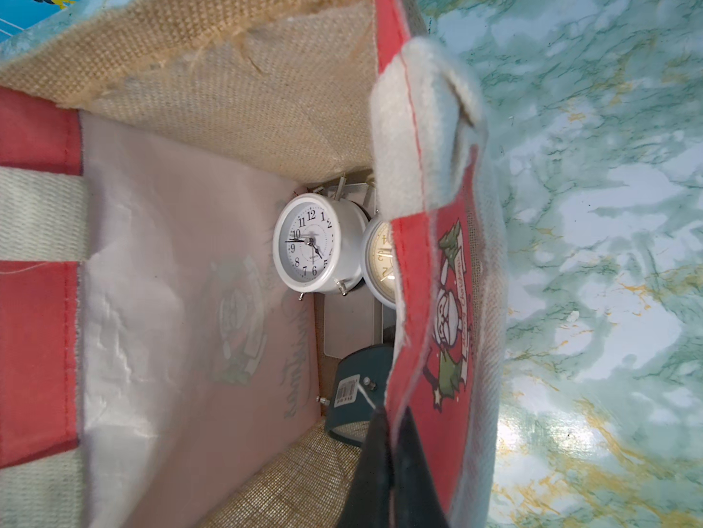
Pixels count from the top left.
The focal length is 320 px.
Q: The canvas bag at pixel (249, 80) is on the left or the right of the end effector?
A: Left
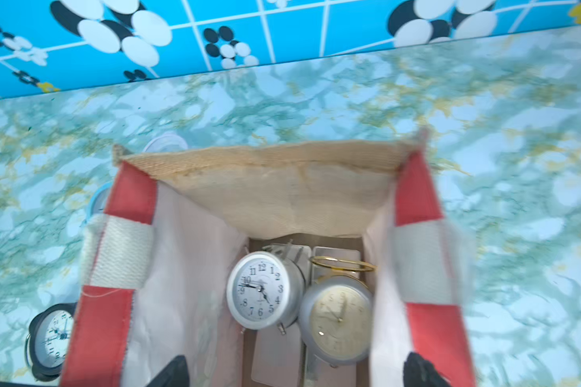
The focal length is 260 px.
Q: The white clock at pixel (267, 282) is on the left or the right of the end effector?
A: Left
